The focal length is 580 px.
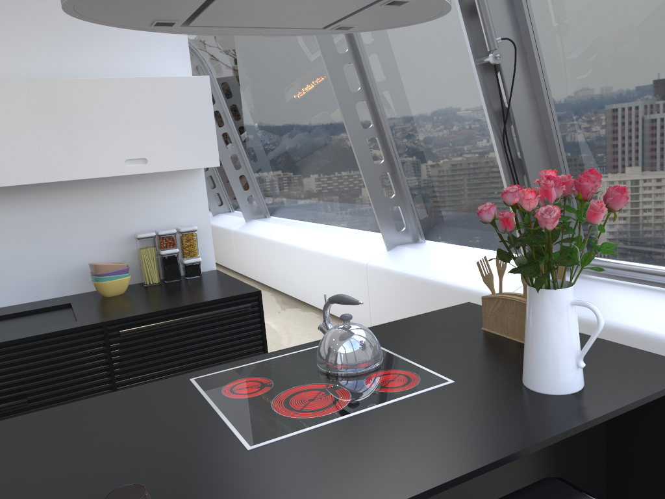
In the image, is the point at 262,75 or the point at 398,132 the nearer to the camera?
the point at 398,132

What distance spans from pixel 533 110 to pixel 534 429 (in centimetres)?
221

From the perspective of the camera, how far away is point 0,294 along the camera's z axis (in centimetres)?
322

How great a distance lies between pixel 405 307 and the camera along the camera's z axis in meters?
4.25

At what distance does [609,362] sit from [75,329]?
222cm

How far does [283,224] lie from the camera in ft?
22.9

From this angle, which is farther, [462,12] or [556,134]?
[556,134]

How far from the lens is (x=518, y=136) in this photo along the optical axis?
123 inches

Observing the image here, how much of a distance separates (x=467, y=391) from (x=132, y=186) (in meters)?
2.57

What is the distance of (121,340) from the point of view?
2.77 meters

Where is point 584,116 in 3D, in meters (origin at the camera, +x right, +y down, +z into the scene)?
(1.30, -0.68, 2.97)

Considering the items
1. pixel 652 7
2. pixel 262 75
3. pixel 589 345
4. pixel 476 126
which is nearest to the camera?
pixel 589 345

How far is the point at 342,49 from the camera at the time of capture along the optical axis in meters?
4.58

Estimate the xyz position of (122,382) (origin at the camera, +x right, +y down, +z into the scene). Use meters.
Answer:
(-1.02, 0.64, 2.78)

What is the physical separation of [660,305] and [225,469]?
227 cm

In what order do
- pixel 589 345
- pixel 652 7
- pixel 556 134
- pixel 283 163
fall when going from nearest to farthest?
pixel 589 345
pixel 652 7
pixel 556 134
pixel 283 163

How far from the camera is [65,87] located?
9.67 ft

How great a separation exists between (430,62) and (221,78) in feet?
13.1

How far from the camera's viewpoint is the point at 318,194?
20.3 ft

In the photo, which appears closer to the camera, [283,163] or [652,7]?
[652,7]

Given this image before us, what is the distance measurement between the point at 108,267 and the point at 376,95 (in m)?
2.40

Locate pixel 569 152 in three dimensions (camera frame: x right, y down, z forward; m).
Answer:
(1.29, -0.53, 3.15)

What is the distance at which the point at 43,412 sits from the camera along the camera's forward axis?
1723mm
